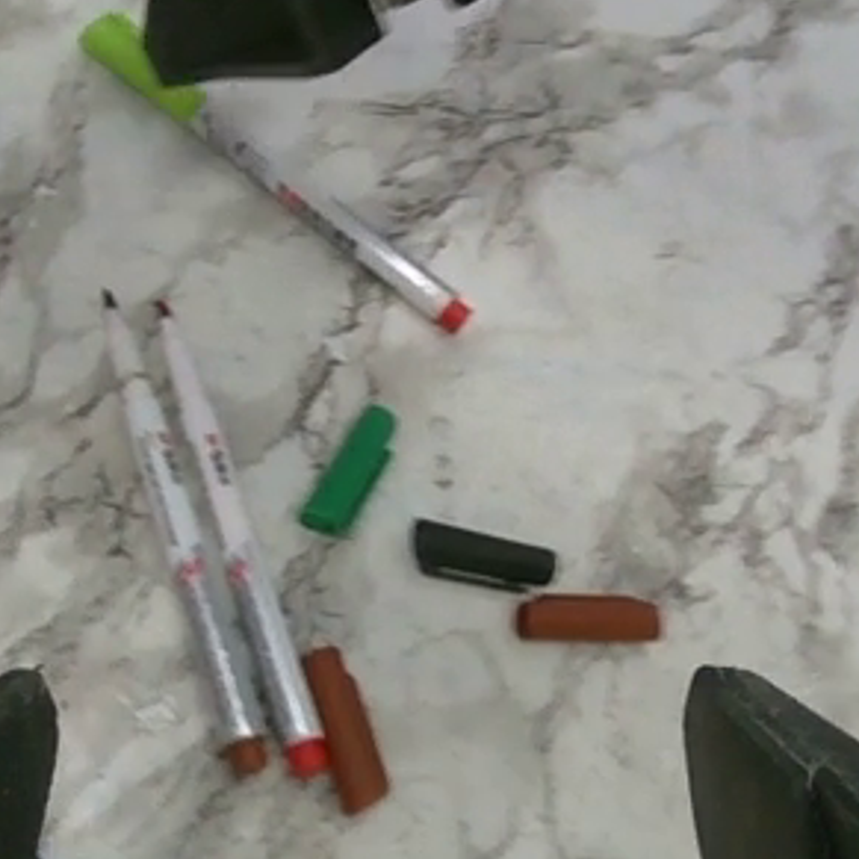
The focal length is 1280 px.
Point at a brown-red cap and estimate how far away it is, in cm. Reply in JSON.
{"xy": [591, 618], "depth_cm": 35.4}
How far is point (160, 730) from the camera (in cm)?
30.4
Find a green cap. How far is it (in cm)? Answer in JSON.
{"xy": [349, 470], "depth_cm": 34.4}
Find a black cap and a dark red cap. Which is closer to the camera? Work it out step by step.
Black cap: pixel (482, 553), depth ≈ 34.9 cm
Dark red cap: pixel (349, 727), depth ≈ 31.2 cm
Comparison: 31.2 < 34.9
Closer to the camera: dark red cap
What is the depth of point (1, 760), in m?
0.129
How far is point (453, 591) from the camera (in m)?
0.351
